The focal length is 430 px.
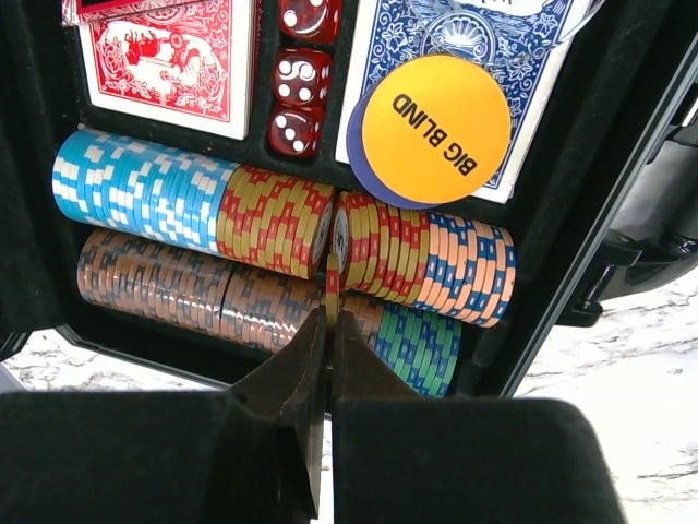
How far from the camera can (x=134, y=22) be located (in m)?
0.15

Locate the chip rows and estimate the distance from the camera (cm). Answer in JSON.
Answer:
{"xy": [164, 198], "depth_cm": 16.0}

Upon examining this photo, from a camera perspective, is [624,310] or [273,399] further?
[624,310]

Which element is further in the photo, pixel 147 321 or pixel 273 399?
pixel 147 321

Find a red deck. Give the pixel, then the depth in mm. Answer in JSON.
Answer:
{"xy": [164, 55], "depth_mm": 152}

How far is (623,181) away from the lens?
0.390 feet

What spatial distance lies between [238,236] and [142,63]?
0.07m

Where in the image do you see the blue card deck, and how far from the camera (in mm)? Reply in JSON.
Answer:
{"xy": [398, 44], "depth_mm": 134}

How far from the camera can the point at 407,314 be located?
182 mm

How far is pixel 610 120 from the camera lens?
0.395 feet

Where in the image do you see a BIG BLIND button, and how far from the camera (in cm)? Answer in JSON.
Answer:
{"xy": [435, 131], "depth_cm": 13.8}

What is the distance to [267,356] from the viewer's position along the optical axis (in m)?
0.21

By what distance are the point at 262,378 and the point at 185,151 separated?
0.387 feet

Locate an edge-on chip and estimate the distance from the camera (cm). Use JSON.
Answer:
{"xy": [332, 286], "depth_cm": 13.8}

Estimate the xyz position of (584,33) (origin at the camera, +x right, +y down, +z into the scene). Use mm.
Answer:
(66, -67, 120)

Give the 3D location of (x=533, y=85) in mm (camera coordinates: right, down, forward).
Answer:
(57, -56, 132)

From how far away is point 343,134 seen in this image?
15.3 cm

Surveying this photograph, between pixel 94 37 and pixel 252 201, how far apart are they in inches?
3.24

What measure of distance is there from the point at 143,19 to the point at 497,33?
0.12m

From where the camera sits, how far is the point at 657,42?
109 mm

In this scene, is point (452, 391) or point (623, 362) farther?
point (623, 362)

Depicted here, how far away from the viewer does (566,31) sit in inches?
4.72
